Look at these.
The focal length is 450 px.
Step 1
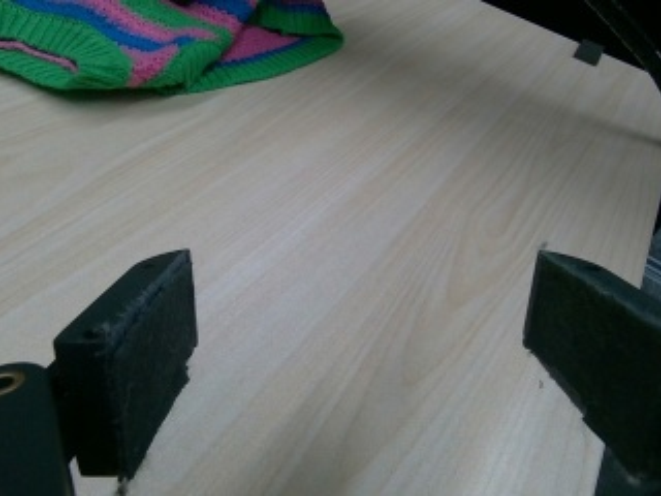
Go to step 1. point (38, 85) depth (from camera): 0.228 m
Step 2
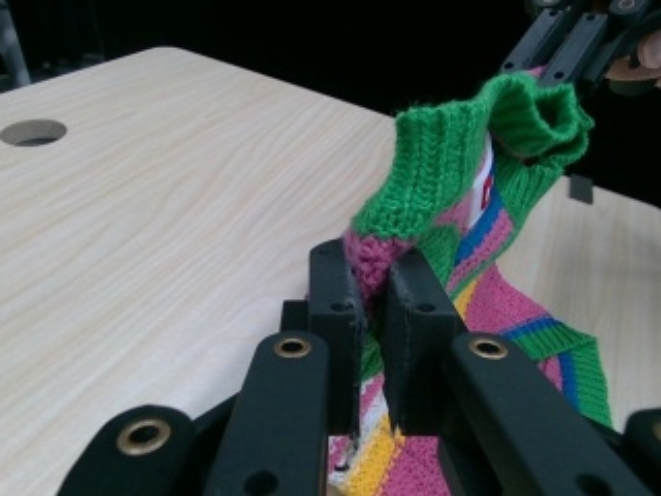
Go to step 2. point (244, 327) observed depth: 0.249 m
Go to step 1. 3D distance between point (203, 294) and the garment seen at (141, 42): 0.158 m
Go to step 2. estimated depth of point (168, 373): 0.222 m
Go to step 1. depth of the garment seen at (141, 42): 0.241 m
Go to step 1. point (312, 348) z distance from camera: 0.162 m
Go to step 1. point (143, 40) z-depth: 0.243 m
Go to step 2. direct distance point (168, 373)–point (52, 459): 0.058 m
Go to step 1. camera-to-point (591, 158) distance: 0.283 m
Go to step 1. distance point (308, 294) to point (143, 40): 0.175 m
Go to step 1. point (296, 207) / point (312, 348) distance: 0.071 m
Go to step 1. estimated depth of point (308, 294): 0.177 m
